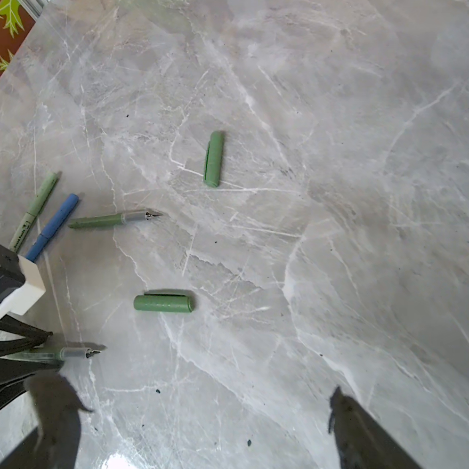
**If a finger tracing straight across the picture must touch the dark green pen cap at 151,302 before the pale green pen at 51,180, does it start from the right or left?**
right

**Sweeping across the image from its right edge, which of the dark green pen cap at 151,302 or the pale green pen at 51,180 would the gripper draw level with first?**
the dark green pen cap

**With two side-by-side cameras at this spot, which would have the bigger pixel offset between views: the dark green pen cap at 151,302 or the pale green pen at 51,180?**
the dark green pen cap

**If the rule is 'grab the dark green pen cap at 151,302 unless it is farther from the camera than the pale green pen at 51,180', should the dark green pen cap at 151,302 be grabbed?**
yes

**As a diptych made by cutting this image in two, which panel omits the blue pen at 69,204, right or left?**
right

